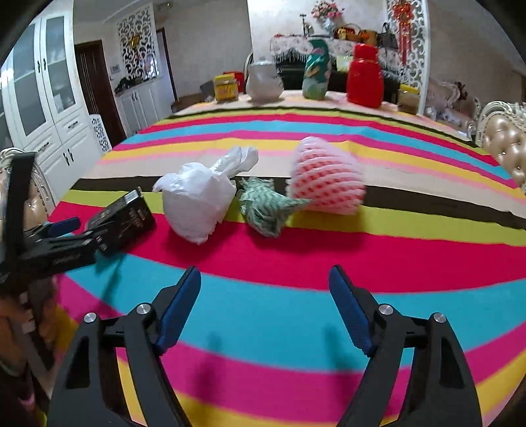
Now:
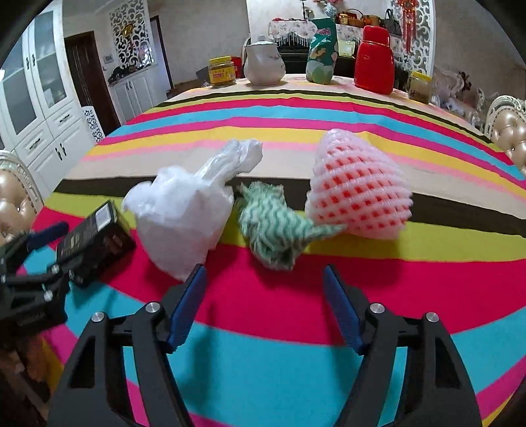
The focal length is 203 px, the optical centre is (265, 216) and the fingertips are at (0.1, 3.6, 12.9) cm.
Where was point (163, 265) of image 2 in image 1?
[184, 231]
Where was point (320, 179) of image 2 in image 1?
[293, 168]
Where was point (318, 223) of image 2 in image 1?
[293, 198]
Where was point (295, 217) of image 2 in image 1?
[278, 195]
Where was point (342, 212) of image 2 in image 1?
[310, 190]
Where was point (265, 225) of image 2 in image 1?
[257, 201]
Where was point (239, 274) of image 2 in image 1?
[239, 240]
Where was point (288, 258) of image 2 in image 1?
[275, 228]
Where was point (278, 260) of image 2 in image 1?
[267, 228]
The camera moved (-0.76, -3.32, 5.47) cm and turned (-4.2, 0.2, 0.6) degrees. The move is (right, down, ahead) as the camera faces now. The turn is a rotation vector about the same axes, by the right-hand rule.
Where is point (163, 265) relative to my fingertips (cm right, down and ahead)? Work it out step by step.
Match in image 1: (184, 231)
Lens distortion: too large to triangulate
Depth by eye ≈ 12.7 cm
Right of the camera ≈ -7.1 cm
Down from the camera ≈ 3.4 cm
From the fingertips = (right, down, depth) − fingertips = (-7.1, 3.4, 12.7) − (0.1, 3.6, 12.9) = (-7.2, -0.2, -0.2) cm
Between the fingers? no
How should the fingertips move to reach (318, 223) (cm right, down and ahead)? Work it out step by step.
Match in image 1: (293, 198)
Lens distortion: small
Corrected for the turn = (293, 198) rotated by (4.2, -0.2, -0.6) degrees = (292, 183)
Parallax in y = 183 − 223 = -40 px
Pixels from centre = 183 − 216 = -33 px
Depth = (focal length × move down − pixels from centre × move ahead) ÷ parallax = (203 × (-3.32) − (-33) × 5.47) ÷ (-40) = (-673.96 − (-180.51)) ÷ (-40) = -493.45 ÷ (-40) = 12.3 cm
Right of the camera = (x − centre x) × depth ÷ focal length = (318 − 265) × 12.3 ÷ 203 = 3.2 cm
Down from the camera = (y − centre y) × depth ÷ focal length = (223 − 216) × 12.3 ÷ 203 = 0.4 cm
From the fingertips = (right, down, depth) − fingertips = (3.2, 0.4, 12.3) − (0.1, 3.6, 12.9) = (3.1, -3.2, -0.6) cm
Between the fingers? no
